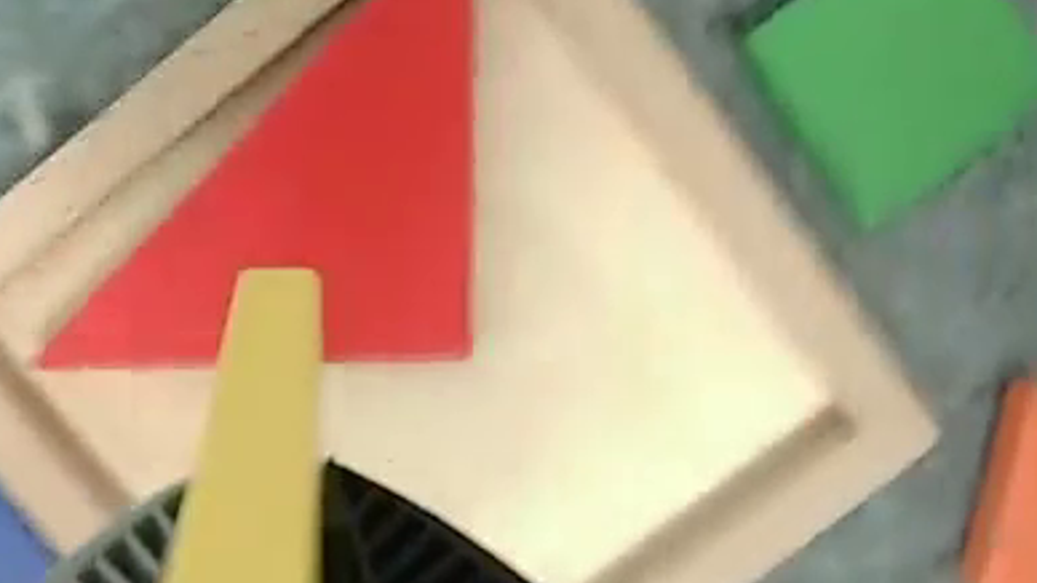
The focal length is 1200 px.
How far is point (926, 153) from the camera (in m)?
0.18
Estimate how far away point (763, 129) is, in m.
0.19
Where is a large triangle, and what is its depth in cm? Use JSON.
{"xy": [319, 204], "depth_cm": 18.2}
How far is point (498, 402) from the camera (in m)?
0.19
